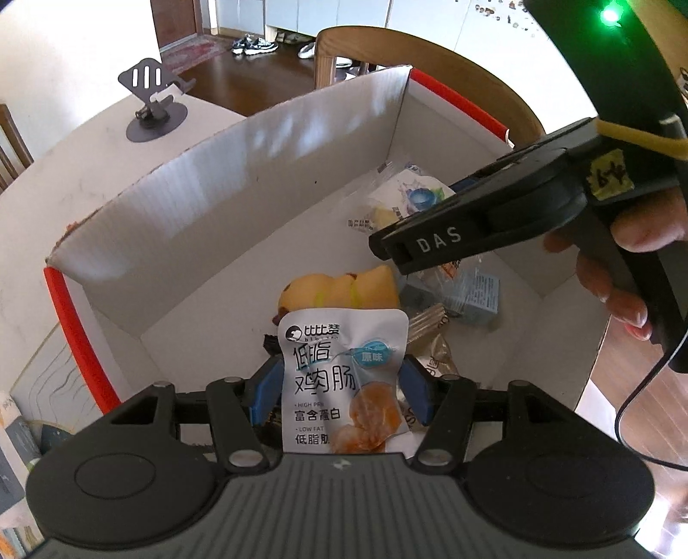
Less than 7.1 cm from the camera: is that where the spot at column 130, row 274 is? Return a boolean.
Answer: false
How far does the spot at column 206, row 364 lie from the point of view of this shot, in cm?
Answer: 20.0 cm
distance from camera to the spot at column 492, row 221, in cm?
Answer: 9.6 cm
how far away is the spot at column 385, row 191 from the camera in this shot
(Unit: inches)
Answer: 7.6 in
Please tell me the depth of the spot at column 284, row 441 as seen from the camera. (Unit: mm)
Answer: 142 mm
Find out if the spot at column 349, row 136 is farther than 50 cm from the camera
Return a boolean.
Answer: false
